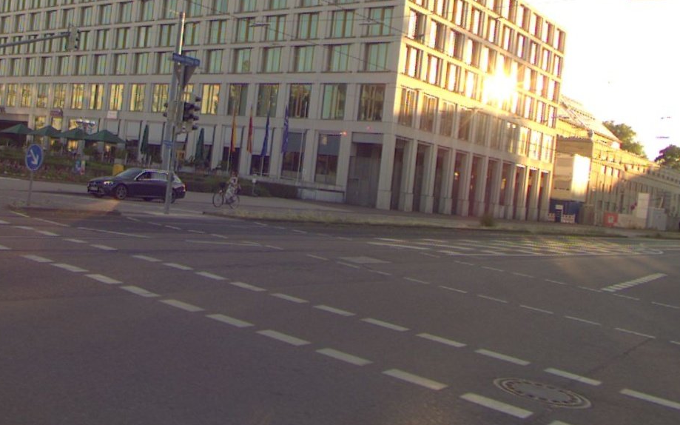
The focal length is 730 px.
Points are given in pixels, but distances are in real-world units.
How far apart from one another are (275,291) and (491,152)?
70.3 metres

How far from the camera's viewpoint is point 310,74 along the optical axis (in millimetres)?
65975

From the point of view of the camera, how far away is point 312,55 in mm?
66246

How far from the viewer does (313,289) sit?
10711 mm

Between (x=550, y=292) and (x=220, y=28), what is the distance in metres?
63.2

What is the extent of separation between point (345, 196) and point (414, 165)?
679 cm

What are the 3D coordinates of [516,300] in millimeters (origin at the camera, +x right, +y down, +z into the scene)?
(2938, 1426, 13223)

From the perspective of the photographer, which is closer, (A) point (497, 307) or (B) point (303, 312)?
(B) point (303, 312)

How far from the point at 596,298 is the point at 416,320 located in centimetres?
736

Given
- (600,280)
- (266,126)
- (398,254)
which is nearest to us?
(398,254)

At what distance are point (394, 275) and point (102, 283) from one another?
6816 millimetres

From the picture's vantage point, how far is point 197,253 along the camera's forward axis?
12689mm

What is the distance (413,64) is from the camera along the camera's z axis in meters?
64.4

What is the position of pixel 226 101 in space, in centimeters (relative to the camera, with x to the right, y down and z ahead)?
(-1139, -1068, 7177)

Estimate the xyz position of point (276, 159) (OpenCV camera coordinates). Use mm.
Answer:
(-5957, -4771, 67837)

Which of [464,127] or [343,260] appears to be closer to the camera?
[343,260]

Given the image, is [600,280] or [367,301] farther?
[600,280]

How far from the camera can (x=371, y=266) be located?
14836 millimetres

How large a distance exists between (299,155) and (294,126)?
28.6 ft

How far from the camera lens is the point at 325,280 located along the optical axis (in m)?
11.8

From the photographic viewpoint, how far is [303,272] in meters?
12.3

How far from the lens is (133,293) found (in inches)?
322

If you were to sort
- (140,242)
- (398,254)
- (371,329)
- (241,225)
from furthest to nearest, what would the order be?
(241,225), (398,254), (140,242), (371,329)
